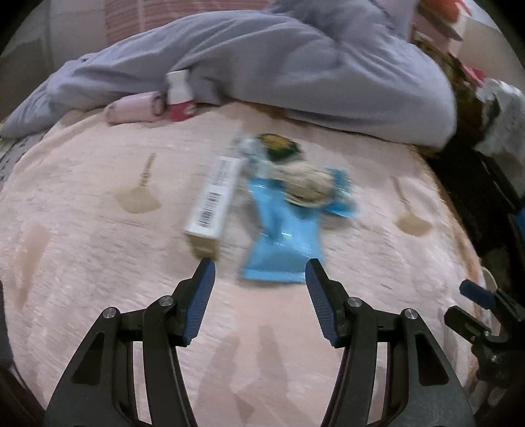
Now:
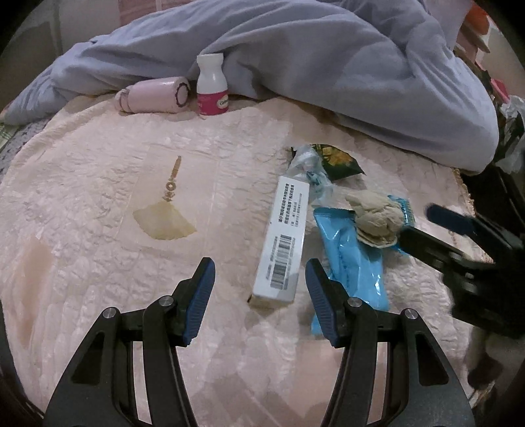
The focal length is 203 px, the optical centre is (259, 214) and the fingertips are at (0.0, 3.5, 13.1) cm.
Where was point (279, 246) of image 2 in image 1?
[208, 199]
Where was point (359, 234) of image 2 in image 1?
[290, 197]
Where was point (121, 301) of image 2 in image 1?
[102, 260]
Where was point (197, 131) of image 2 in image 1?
[167, 133]
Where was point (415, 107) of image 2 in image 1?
[347, 90]
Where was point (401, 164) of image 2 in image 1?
[347, 144]
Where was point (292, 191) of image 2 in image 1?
[227, 165]
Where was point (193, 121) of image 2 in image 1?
[165, 126]
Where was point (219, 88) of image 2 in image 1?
[185, 98]
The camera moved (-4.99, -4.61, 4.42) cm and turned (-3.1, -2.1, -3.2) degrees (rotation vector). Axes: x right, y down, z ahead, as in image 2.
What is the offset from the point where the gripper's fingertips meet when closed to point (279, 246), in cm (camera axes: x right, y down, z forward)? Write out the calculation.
In image 1: (208, 199)
Lens distortion: small
Without the rotation = (208, 199) rotated by (3.1, 2.1, 3.2) degrees = (217, 185)
Disparity in x = 217 − 279 = -62 px
Pixels from centre = 217 − 259 = -42 px
Depth = (focal length × move right − pixels from centre × move ahead) ÷ disparity = (203 × (-4.99) − (-42) × 4.42) ÷ (-62) = (-1012.97 − (-185.64)) ÷ (-62) = -827.33 ÷ (-62) = 13.3 cm
Right of the camera = (x − centre x) × depth ÷ focal length = (279 − 259) × 13.3 ÷ 203 = 1.3 cm
Down from the camera = (y − centre y) × depth ÷ focal length = (246 − 214) × 13.3 ÷ 203 = 2.1 cm
From the fingertips = (right, down, depth) − fingertips = (1.3, 2.1, 13.3) − (0.0, 3.5, 13.1) = (1.3, -1.4, 0.2) cm
If I closed now, would that point be between the fingertips? maybe
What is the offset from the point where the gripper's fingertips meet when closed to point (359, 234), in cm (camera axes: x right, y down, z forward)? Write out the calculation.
In image 1: (290, 197)
Lens distortion: too large to triangulate
Estimated depth ≈ 16.6 cm
Right of the camera ≈ 9.0 cm
Down from the camera ≈ 1.8 cm
From the fingertips = (right, down, depth) − fingertips = (9.0, 1.8, 16.6) − (0.0, 3.5, 13.1) = (9.0, -1.7, 3.5) cm
If I closed now, would that point be between the fingertips? no
